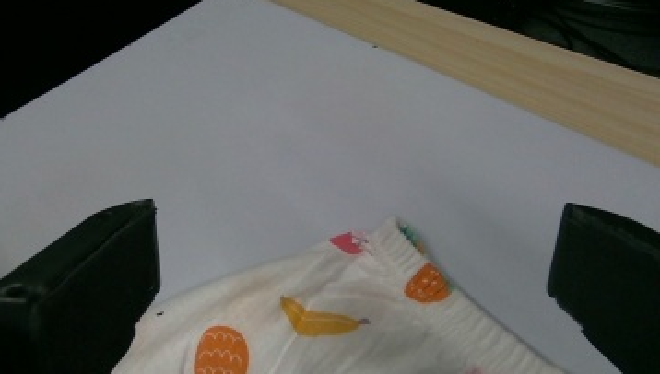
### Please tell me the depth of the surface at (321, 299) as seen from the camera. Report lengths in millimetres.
188 mm

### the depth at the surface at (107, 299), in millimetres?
66 mm

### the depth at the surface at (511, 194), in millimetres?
213 mm

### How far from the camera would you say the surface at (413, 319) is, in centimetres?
17.4 cm

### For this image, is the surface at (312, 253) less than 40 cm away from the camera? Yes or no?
yes

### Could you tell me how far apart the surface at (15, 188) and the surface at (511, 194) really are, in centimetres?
32.5 cm

